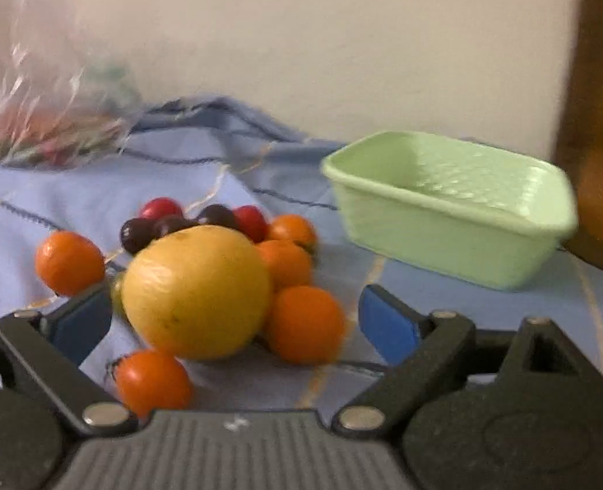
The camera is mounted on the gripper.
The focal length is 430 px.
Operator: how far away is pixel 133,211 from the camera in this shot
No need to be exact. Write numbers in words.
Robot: Thirteen inches
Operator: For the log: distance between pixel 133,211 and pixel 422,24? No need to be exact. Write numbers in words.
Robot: Twelve inches
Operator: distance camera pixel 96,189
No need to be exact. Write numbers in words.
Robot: Fourteen inches
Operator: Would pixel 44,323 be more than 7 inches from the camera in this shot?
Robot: No
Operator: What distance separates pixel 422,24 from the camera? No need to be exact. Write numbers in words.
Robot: Fourteen inches
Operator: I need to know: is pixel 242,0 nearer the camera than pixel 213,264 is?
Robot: No
